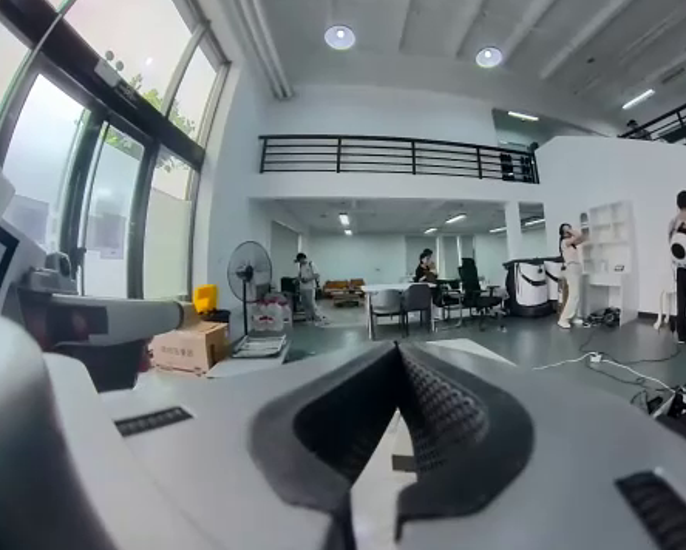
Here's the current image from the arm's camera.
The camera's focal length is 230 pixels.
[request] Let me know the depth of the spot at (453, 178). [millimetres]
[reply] 3843 mm, roughly.
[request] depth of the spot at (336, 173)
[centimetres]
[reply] Its depth is about 404.3 cm.
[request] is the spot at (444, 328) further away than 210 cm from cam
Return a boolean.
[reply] true
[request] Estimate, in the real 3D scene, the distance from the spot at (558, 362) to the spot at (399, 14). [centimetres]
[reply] 616.0 cm
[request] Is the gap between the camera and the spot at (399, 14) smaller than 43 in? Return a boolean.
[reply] false
